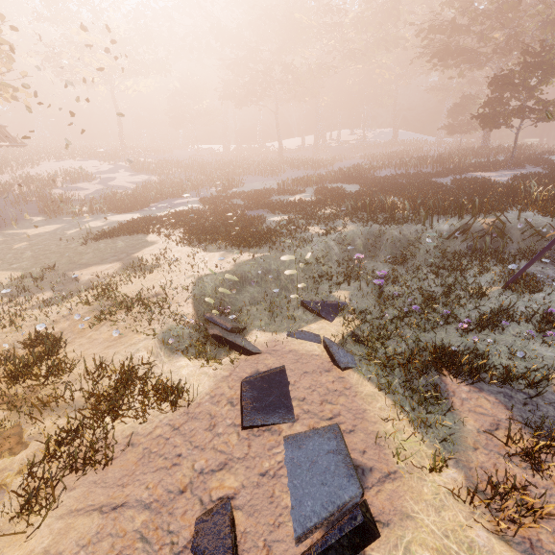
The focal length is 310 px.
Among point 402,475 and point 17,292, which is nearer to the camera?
point 402,475

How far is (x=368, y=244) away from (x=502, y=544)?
11516mm

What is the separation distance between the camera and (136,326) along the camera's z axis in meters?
9.23

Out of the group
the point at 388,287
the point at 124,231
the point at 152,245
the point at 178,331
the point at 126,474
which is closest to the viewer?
the point at 126,474

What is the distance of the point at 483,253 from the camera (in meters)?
12.9

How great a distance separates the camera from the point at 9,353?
894 centimetres

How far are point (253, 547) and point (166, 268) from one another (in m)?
10.2

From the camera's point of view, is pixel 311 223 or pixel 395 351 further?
pixel 311 223

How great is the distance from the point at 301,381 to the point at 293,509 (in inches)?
107

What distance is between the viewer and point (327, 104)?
74.1m

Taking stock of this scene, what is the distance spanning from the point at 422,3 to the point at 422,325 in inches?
2387

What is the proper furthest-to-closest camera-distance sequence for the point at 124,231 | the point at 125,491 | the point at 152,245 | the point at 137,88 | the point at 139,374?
1. the point at 137,88
2. the point at 124,231
3. the point at 152,245
4. the point at 139,374
5. the point at 125,491

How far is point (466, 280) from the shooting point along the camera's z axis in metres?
10.7

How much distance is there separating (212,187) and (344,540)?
36.0m

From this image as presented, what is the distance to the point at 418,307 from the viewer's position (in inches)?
355

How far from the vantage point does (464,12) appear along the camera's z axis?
3147 centimetres

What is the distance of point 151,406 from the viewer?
676 centimetres

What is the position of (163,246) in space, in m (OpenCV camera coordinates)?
(-5.82, -1.60, 15.45)

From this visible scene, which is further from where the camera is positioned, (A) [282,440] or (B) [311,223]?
(B) [311,223]

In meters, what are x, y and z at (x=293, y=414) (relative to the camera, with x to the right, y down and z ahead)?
(0.32, 2.80, 6.36)

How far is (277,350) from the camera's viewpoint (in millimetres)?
8319

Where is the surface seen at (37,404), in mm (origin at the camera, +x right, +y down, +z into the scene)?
(-5059, 2679, 6349)

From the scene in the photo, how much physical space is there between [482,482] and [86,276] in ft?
49.0
